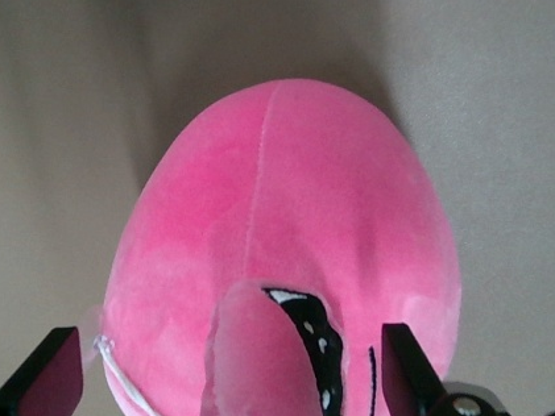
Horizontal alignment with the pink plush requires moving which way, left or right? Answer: right
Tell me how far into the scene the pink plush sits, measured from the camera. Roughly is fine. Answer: 7 inches
